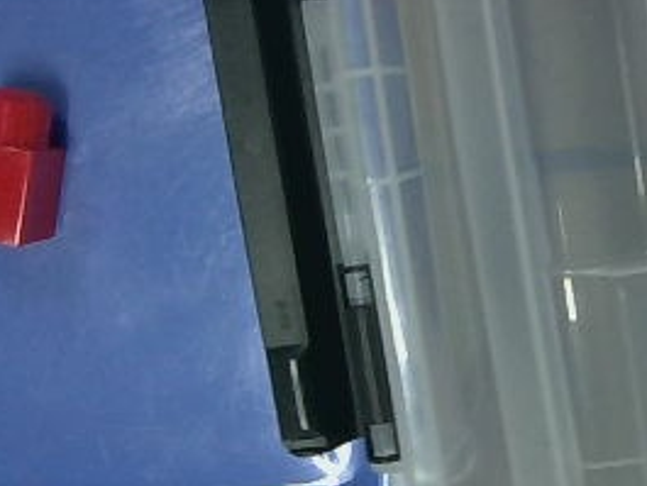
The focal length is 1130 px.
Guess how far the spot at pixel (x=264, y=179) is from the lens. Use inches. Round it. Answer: Approximately 12 inches.
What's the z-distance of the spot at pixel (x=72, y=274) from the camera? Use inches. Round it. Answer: The spot at pixel (x=72, y=274) sits about 19 inches away.
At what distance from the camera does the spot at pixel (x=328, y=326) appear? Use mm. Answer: 317 millimeters from the camera.
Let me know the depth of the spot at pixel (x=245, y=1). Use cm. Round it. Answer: It's 31 centimeters away.
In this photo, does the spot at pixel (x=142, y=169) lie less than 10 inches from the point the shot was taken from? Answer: No
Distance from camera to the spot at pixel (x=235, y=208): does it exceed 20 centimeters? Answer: Yes
